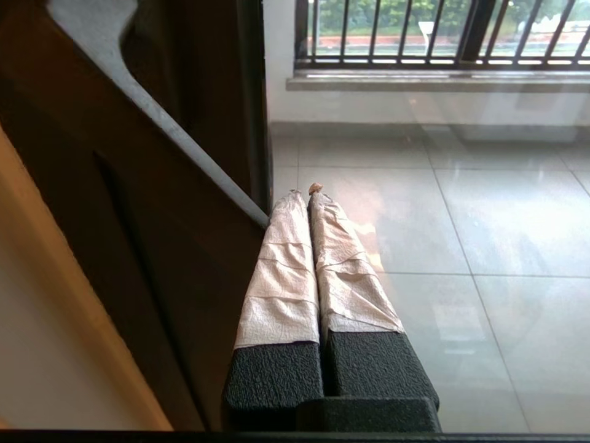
- What's the camera depth reading for point <517, 119>, in metres? Round it.
- roughly 2.1 m
- From the camera's point of view, how much farther is point <471, 117> than point <527, 388>, in metres? Round it.
- roughly 0.9 m
- How much distance lies between point <377, 147> and point <527, 388>, point to point, in metres? Round it.
- roughly 1.3 m
- Range to point <377, 147>, in metres? Round it.
- roughly 2.1 m
- Based on this photo, what's the distance between point <503, 219> and point <492, 144>, in metres? Round it.
- roughly 0.6 m
